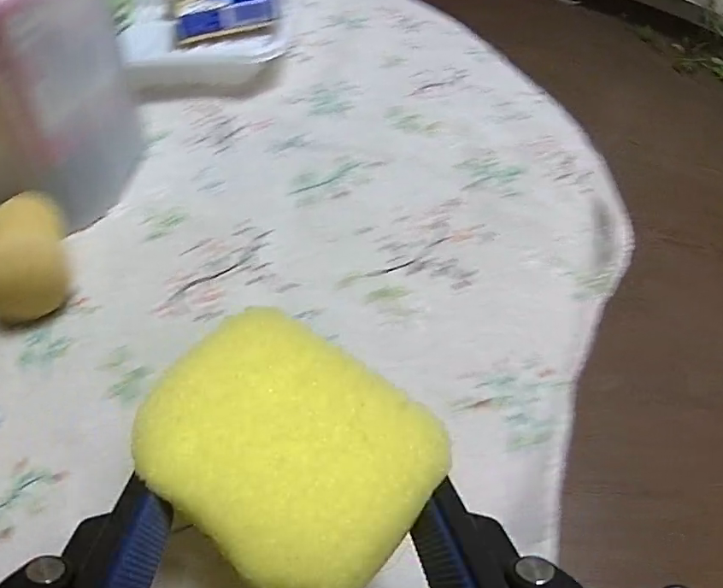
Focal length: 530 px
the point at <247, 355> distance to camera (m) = 0.118
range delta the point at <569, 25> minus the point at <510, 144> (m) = 1.279
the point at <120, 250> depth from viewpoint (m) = 0.223
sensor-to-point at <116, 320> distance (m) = 0.200
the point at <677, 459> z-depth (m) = 0.670
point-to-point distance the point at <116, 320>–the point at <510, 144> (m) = 0.230
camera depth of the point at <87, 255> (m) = 0.221
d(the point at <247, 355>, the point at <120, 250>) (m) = 0.138
